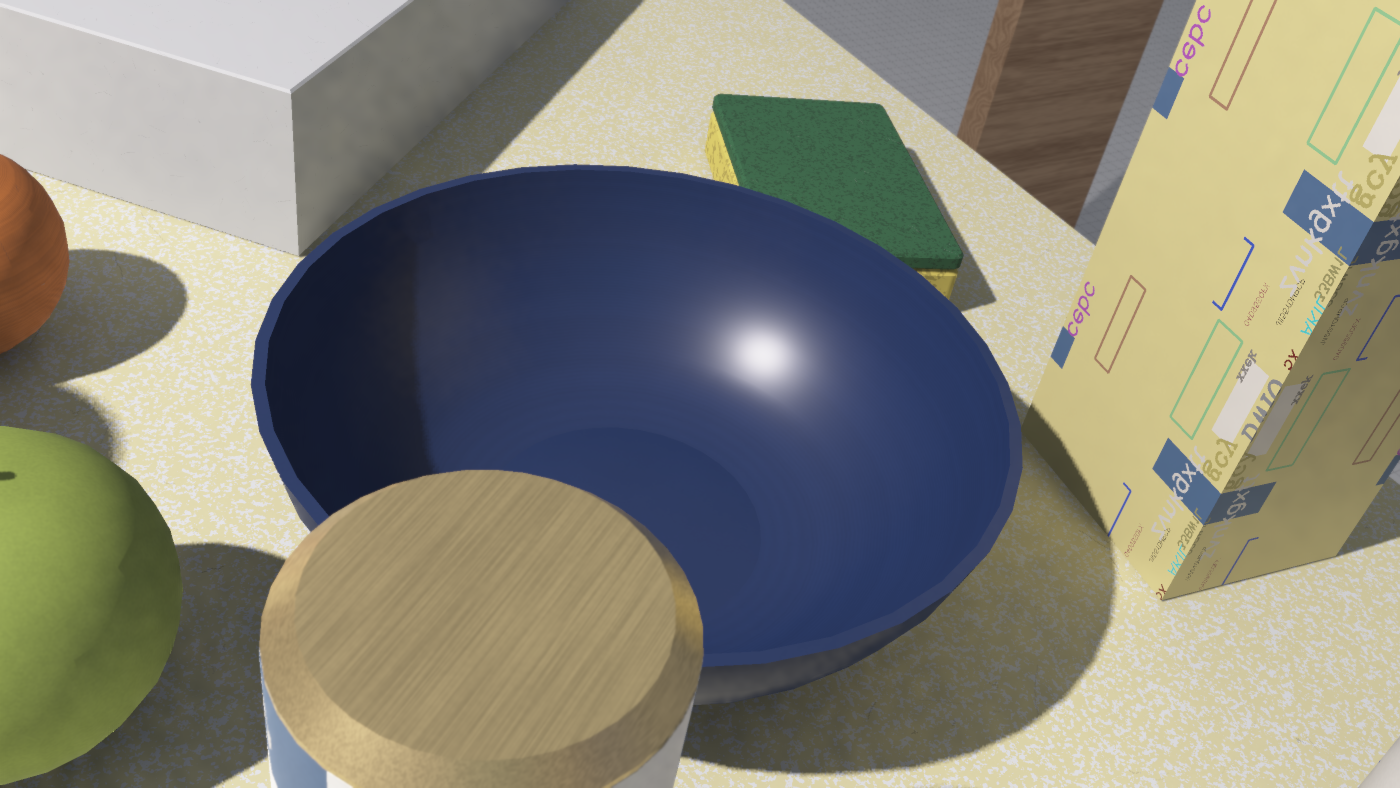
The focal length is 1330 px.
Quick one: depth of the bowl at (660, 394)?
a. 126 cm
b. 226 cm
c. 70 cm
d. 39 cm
d. 39 cm
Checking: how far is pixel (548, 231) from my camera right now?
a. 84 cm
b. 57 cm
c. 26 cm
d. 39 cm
d. 39 cm
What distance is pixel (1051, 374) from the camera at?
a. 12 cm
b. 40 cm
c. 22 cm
b. 40 cm
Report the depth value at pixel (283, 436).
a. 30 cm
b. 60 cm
a. 30 cm
